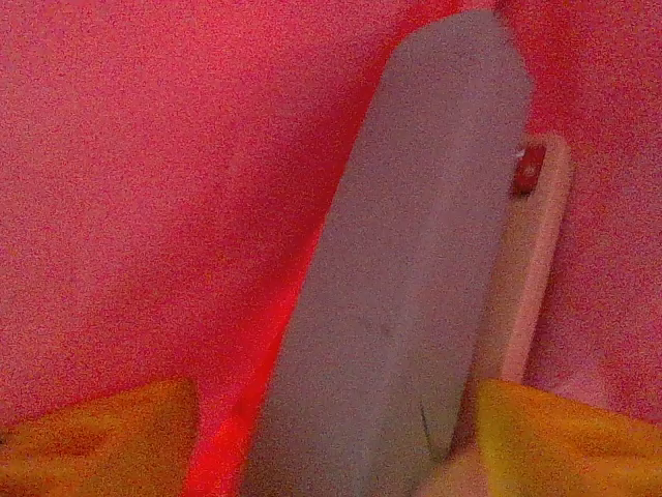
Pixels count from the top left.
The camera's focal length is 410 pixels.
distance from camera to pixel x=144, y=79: 7.4 cm.
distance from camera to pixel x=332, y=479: 7.3 cm.
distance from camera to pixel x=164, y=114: 7.9 cm.
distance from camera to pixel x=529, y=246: 10.3 cm.
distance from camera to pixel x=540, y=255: 10.2 cm.
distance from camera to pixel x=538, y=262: 10.2 cm.
